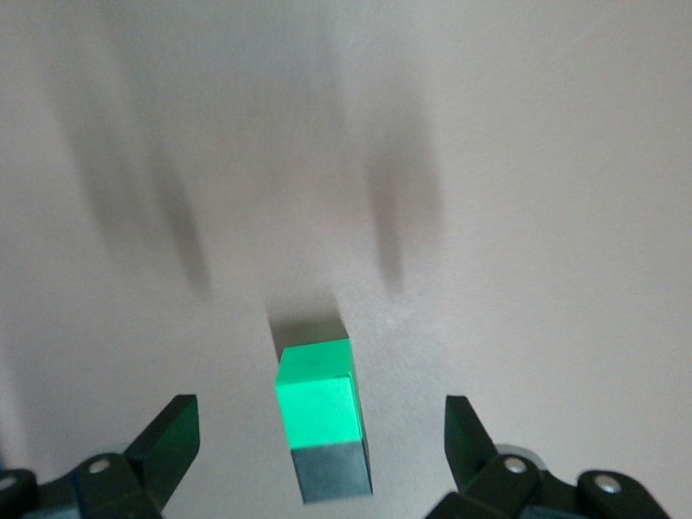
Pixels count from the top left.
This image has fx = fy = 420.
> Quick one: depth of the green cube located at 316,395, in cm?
approximately 16.0 centimeters
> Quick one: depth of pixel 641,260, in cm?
approximately 19.7 centimeters
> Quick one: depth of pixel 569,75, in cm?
approximately 17.3 centimeters
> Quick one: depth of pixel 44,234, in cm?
approximately 19.5 centimeters
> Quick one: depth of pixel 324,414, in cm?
approximately 16.1 centimeters
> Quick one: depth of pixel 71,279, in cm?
approximately 20.2 centimeters
